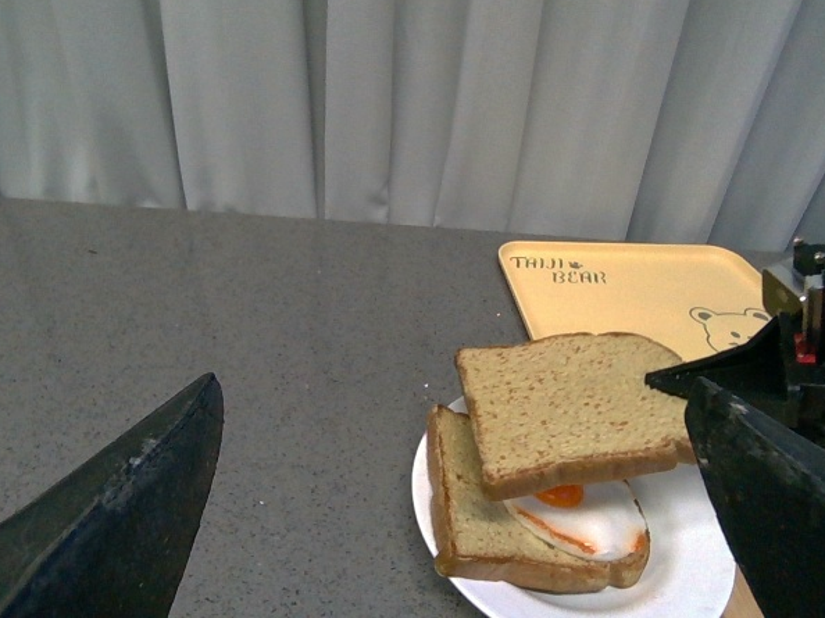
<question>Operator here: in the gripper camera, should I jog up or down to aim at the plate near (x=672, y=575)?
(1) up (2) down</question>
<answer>(2) down</answer>
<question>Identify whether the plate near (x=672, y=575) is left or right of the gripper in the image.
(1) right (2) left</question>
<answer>(1) right</answer>
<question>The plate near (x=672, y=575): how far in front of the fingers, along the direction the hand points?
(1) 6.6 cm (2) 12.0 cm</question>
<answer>(2) 12.0 cm</answer>
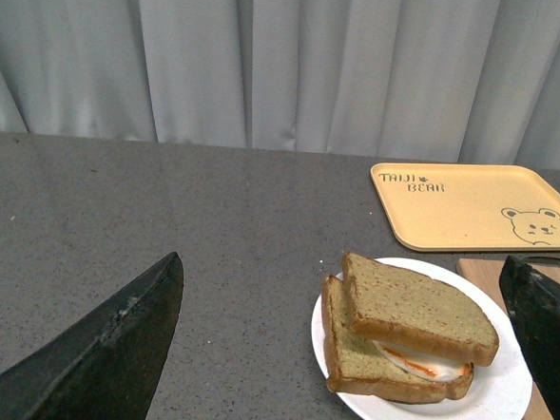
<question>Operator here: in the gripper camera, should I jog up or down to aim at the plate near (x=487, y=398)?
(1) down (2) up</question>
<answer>(1) down</answer>
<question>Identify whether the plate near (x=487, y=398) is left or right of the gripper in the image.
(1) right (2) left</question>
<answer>(1) right</answer>
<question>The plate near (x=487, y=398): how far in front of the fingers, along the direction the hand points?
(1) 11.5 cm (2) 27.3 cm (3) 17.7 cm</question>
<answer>(1) 11.5 cm</answer>
